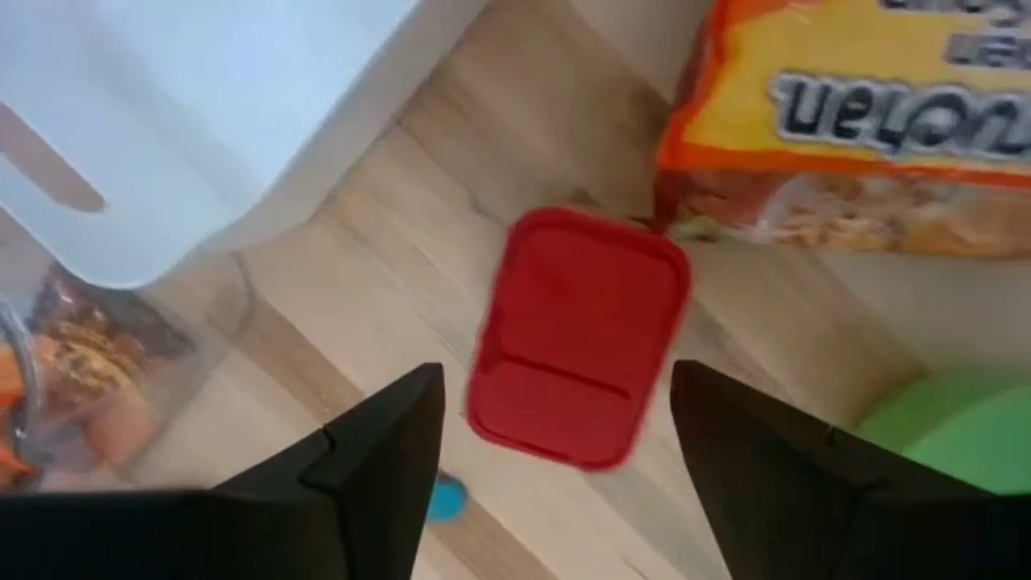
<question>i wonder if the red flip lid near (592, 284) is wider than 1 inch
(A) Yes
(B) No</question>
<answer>A</answer>
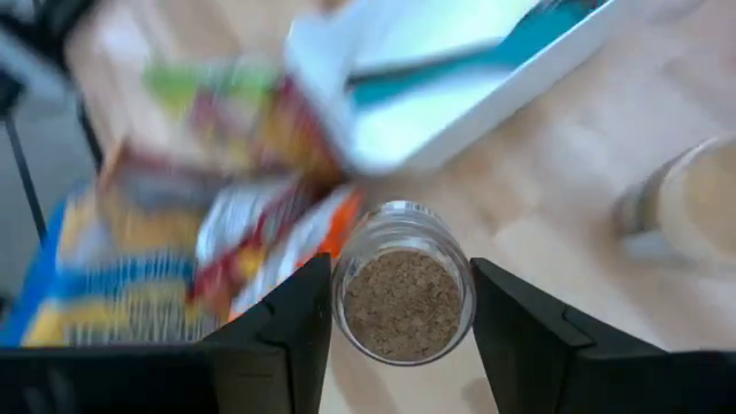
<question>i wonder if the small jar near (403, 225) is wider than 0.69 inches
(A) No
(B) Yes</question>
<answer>B</answer>
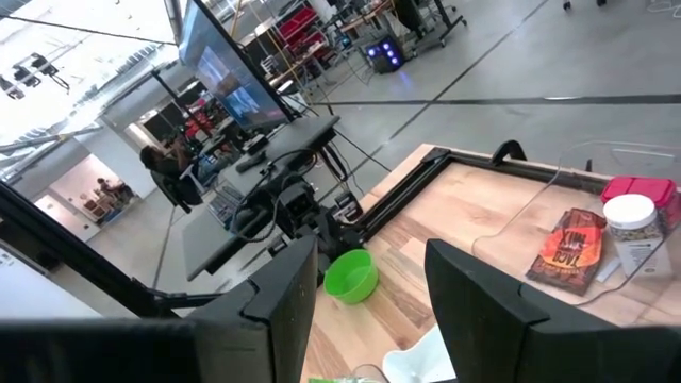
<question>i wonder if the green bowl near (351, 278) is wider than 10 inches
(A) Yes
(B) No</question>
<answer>B</answer>
